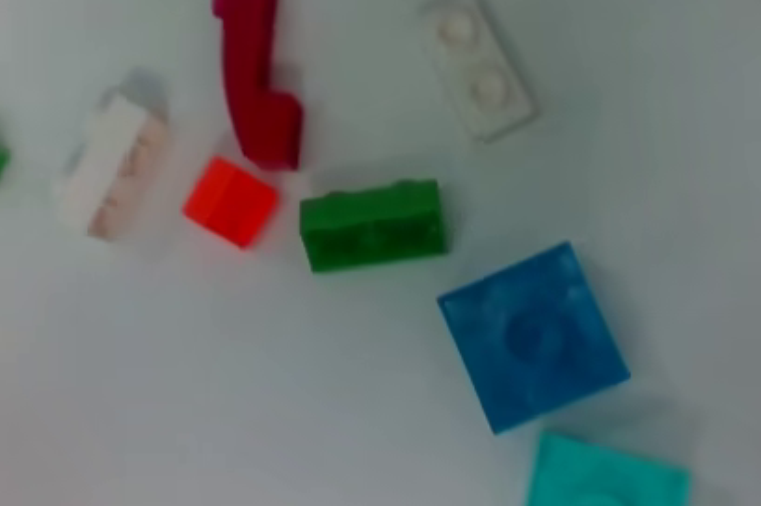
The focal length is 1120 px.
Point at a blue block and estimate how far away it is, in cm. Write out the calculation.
Pixel: (533, 337)
Endpoints: (504, 271), (561, 404)
Apparent span = sqrt((561 - 504)^2 + (404 - 271)^2) = 145 px
Real span: about 3.1 cm
Distance = focal length * real span / apparent span = 1120 * 3.1 / 145 = 23.9 cm
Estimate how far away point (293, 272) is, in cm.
26.3
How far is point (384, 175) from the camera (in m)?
0.266
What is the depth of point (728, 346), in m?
0.249
